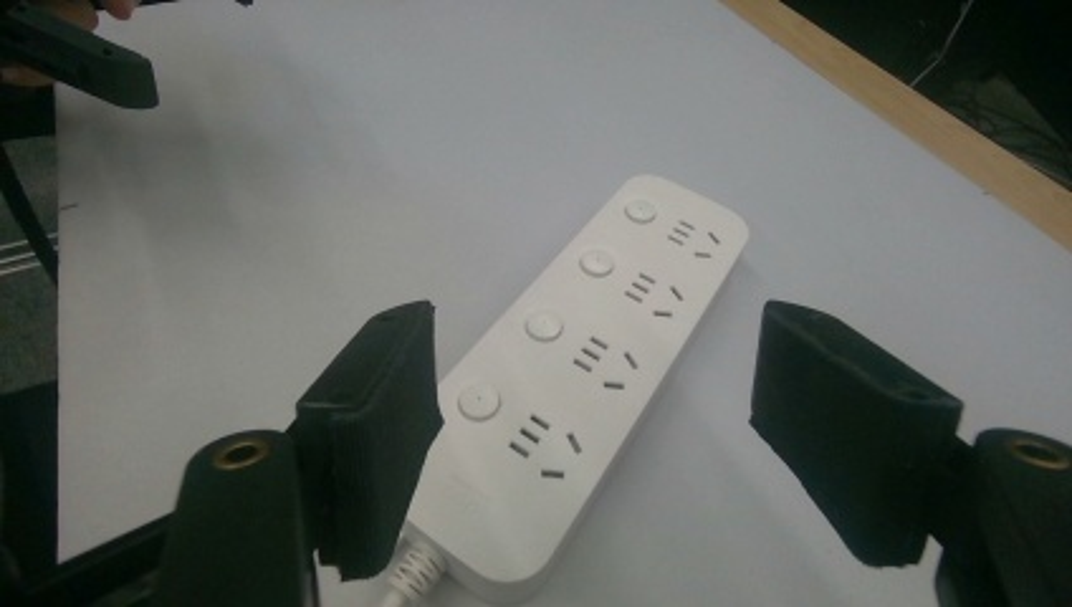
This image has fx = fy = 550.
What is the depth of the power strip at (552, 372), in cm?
21.1
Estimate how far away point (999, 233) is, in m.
0.331
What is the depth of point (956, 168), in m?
0.378
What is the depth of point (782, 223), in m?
0.321
